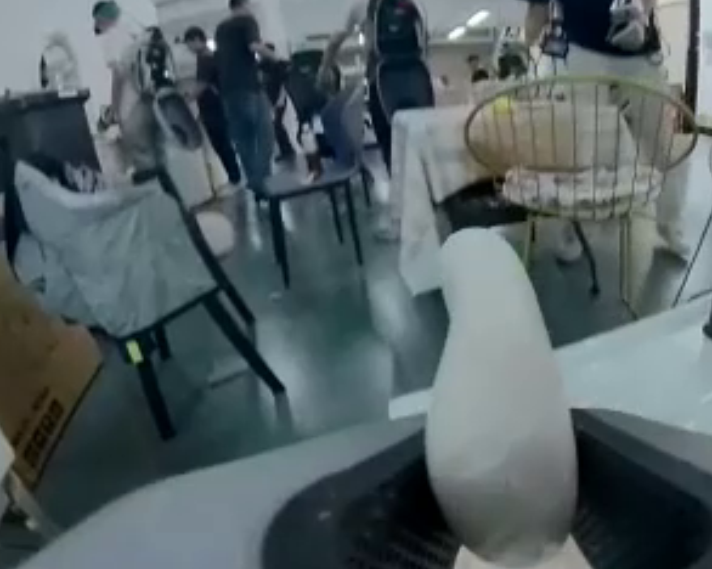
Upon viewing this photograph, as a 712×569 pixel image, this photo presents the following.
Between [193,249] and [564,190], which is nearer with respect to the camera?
[564,190]

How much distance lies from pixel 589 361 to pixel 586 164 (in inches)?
32.92

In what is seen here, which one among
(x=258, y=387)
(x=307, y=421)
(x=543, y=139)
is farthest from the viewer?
(x=258, y=387)

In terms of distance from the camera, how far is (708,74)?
2699 mm

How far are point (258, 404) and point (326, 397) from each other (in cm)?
20.0

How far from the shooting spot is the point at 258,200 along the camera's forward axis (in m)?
3.137

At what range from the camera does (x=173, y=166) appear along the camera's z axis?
326.1cm

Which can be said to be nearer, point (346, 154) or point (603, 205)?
point (603, 205)

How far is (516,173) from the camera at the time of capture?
855 mm

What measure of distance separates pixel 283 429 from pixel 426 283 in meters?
0.544

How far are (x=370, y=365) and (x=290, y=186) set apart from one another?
82.6cm

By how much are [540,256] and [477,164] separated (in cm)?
77.9

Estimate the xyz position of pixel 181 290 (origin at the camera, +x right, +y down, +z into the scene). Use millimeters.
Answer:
(-392, 19, 866)

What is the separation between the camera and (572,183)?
0.822m

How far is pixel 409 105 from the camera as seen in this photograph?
6.319 feet

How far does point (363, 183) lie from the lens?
117.95 inches

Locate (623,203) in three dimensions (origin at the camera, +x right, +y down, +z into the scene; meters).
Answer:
(0.551, -0.167, 0.614)

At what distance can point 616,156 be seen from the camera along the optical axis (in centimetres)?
80.4

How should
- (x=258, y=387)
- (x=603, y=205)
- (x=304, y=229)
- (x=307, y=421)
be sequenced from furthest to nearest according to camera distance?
1. (x=304, y=229)
2. (x=258, y=387)
3. (x=307, y=421)
4. (x=603, y=205)

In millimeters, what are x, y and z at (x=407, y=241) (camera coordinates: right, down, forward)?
(129, -111, 969)

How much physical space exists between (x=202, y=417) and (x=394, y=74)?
1805 millimetres

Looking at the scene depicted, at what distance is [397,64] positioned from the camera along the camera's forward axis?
183.5 cm
